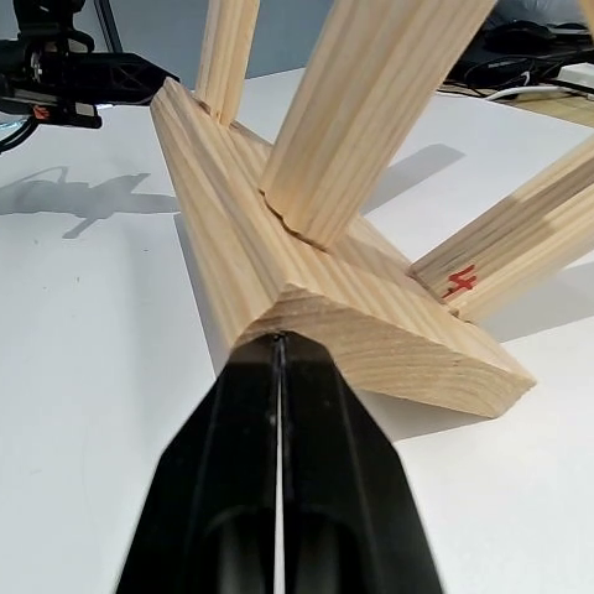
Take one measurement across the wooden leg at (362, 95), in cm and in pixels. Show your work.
True size ~ 3.2 cm
Edge pixels: (310, 61), (410, 126)
Size in pixels = sqrt((410 - 310)**2 + (126 - 61)**2) = 119 px
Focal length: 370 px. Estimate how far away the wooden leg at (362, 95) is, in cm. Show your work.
Distance from the camera = focal length * true size / size in pixels = 370 * 3.2 / 119 = 9.9 cm
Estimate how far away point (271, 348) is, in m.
0.09
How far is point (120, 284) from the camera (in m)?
0.26
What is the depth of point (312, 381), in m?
0.07
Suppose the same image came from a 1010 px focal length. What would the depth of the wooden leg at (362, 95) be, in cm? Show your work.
Distance from the camera = focal length * true size / size in pixels = 1010 * 3.2 / 119 = 27.2 cm
